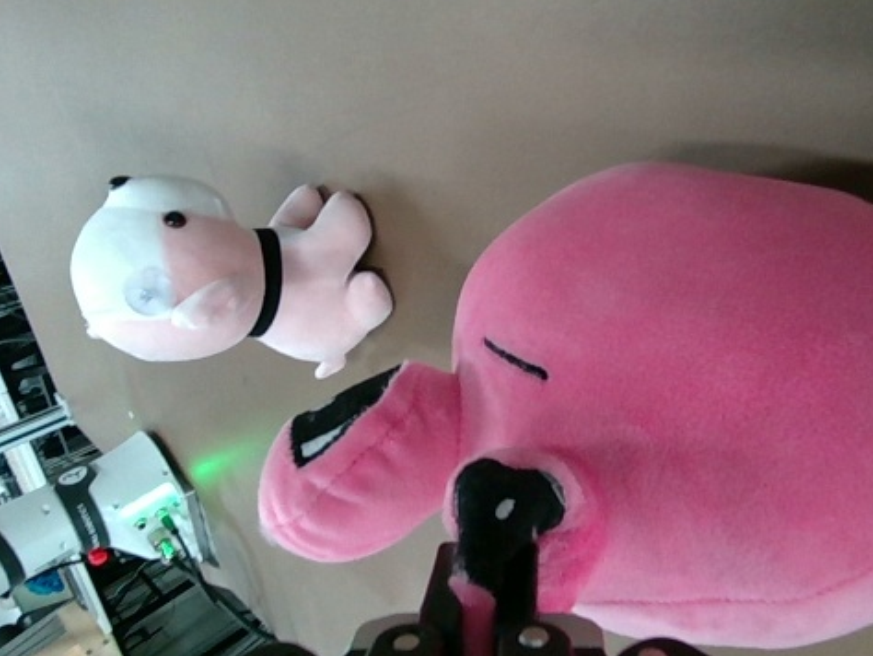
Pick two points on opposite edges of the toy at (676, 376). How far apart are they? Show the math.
True size ≈ 13.5 cm
Opposite edges: (615, 633), (725, 174)
Apparent size = sqrt((725 - 615)^2 + (633 - 174)^2) = 472 px
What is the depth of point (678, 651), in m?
0.11
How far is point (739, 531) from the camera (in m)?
0.16
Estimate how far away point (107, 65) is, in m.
0.70
